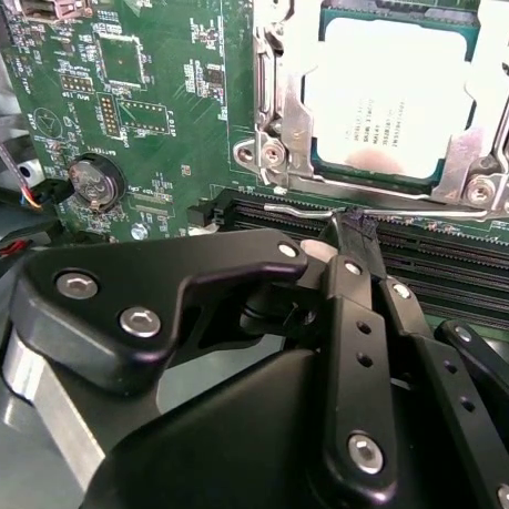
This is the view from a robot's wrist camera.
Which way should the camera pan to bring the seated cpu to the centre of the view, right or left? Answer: right
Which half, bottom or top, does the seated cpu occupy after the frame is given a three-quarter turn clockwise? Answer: top
